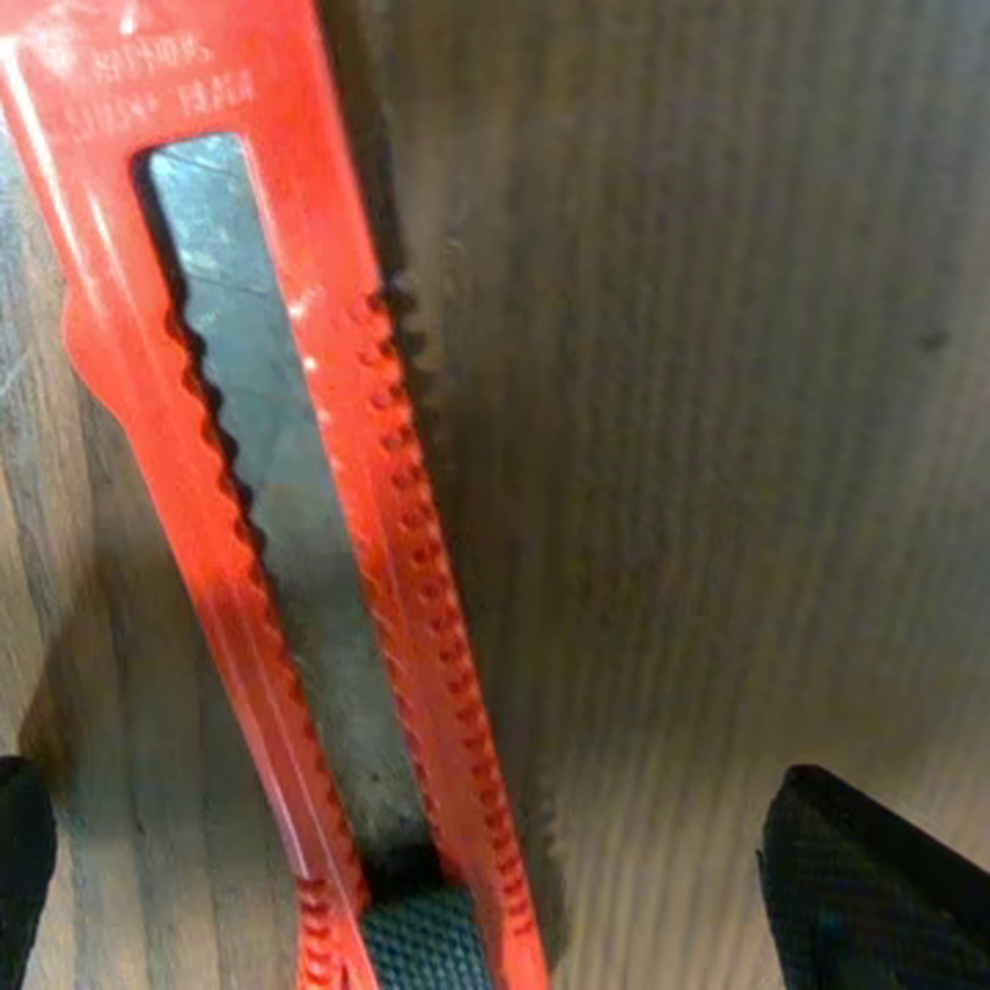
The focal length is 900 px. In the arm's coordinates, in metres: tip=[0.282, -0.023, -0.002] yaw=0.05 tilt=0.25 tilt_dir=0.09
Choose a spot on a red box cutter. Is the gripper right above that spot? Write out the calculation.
Red box cutter: at (130, 78)
Where the gripper would land: (384, 782)
Gap right in the picture ≈ -0.018 m
Gap up in the picture ≈ 0.071 m
Picture right, in the arm's axes = (cos(yaw), sin(yaw)) = (cos(0.05), sin(0.05)) = (0.999, 0.050)
Picture up, in the arm's axes = (-sin(yaw), cos(yaw)) = (-0.050, 0.999)
Move = gap right * picture right + gap up * picture up = -0.018 * (0.999, 0.050) + 0.071 * (-0.050, 0.999) = (-0.022, 0.070) m
Target = tip + move = (0.282, -0.023) + (-0.022, 0.070) = (0.260, 0.047) m
Length of the move = sqrt((-0.022)^2 + 0.070^2) = 0.073 m
Lined up (within 0.02 m)? 0.073 >= 0.02, so no
